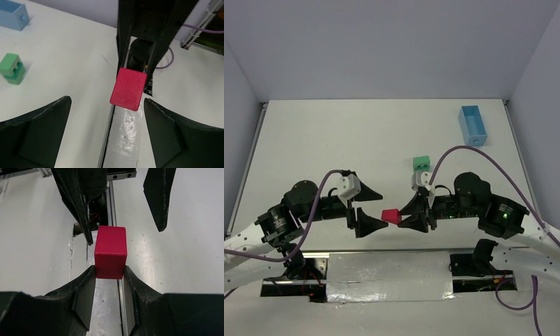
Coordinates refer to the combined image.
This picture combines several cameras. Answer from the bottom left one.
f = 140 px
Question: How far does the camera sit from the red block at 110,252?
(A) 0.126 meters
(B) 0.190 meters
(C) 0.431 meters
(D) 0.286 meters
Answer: (A) 0.126 meters

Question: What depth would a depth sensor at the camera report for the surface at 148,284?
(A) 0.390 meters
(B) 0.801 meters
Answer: (A) 0.390 meters

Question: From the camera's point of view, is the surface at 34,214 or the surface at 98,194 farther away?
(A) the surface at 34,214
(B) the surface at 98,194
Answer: (A) the surface at 34,214

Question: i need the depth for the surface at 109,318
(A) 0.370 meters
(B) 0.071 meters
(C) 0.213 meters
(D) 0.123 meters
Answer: (A) 0.370 meters

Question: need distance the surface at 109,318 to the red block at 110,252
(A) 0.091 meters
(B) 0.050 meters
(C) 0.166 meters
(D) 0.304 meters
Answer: (D) 0.304 meters

